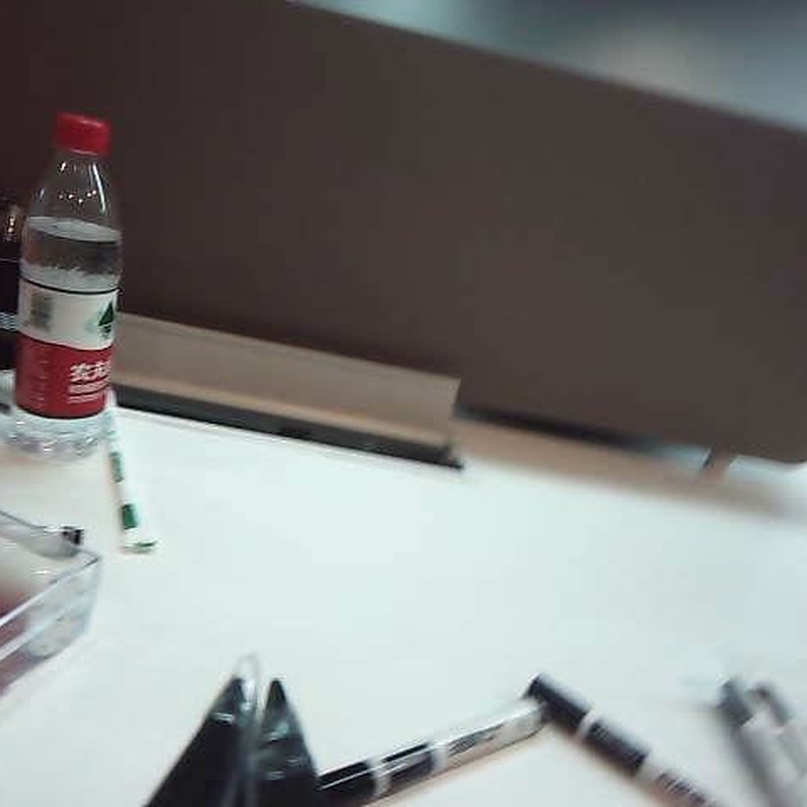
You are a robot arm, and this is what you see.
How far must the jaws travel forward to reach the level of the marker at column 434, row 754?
The fingertips would draw even with the marker at column 434, row 754 after a forward move of 0.160 m.

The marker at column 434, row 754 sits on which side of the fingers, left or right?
The lateral correction needed for the marker at column 434, row 754 is to the right.

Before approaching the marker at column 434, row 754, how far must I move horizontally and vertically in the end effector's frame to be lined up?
The sideways and vertical offset from the gripper's axis to the marker at column 434, row 754 is 0.056 m to the right and 0.223 m down.

